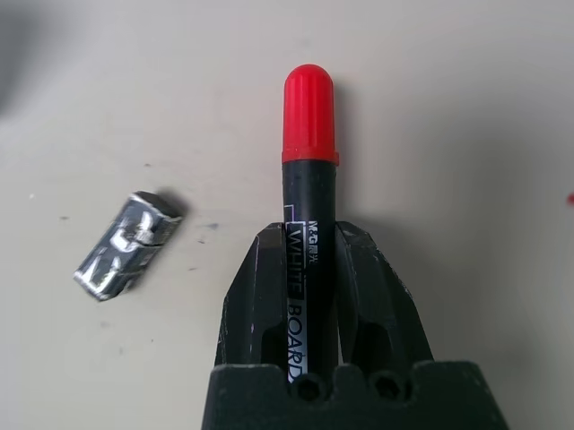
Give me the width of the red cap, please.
Approximately 0.7 inches.
